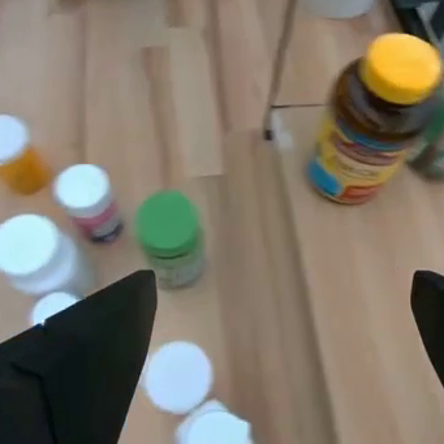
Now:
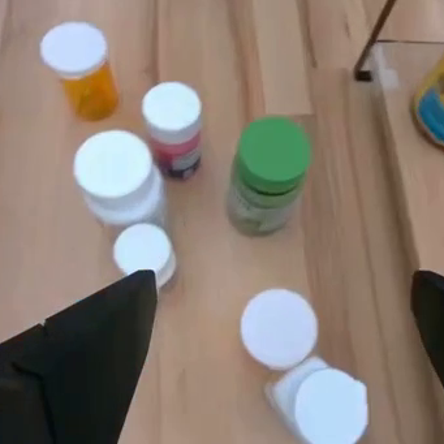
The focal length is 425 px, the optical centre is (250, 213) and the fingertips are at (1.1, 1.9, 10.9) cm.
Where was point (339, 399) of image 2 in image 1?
[223, 438]
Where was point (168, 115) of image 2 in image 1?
[77, 195]
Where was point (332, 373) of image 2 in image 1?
[219, 415]
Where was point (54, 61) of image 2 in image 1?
out of view
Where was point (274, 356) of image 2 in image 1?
[173, 402]
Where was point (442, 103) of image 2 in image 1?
[320, 164]
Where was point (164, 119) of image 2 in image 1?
[74, 198]
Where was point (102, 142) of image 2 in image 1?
[14, 226]
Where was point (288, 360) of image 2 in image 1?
[185, 405]
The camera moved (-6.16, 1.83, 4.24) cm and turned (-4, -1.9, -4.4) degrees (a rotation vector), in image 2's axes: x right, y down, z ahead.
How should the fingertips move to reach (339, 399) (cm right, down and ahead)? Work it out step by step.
In image 1: (223, 438)
Lens distortion: small
Corrected for the turn = (223, 438) rotated by (4, 1.9, 4.4) degrees = (222, 399)
Shift in x = 222 - 339 = -117 px
Pixels from centre = 222 - 250 = -28 px
Depth = (focal length * move right - pixels from centre * move ahead) / shift = (425 * (-6.16) - (-28) * 4.24) / (-117) = (-2618 - (-118.72)) / (-117) = -2499.28 / (-117) = 21.4 cm
Right of the camera = (x - centre x) * depth / focal length = (339 - 250) * 21.4 / 425 = 4.5 cm
Down from the camera = (y - centre y) * depth / focal length = (399 - 213) * 21.4 / 425 = 9.4 cm
Offset = (right, down, depth) - fingertips = (4.5, 9.4, 21.4) - (1.1, 1.9, 10.9) = (3.4, 7.5, 10.5) cm
Would closing now pinch that exact spot? no
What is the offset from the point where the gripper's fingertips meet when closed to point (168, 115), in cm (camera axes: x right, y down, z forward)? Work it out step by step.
In image 1: (77, 195)
Lens distortion: small
Corrected for the turn = (77, 195) rotated by (4, 1.9, 4.4) degrees = (95, 153)
Shift in x = 95 - 168 = -73 px
Pixels from centre = 95 - 250 = -155 px
Depth = (focal length * move right - pixels from centre * move ahead) / shift = (425 * (-6.16) - (-155) * 4.24) / (-73) = (-2618 - (-657.2)) / (-73) = -1960.8 / (-73) = 26.9 cm
Right of the camera = (x - centre x) * depth / focal length = (168 - 250) * 26.9 / 425 = -5.2 cm
Down from the camera = (y - centre y) * depth / focal length = (115 - 213) * 26.9 / 425 = -6.2 cm
Offset = (right, down, depth) - fingertips = (-5.2, -6.2, 26.9) - (1.1, 1.9, 10.9) = (-6.3, -8.1, 16.0) cm
Would closing now pinch that exact spot? no
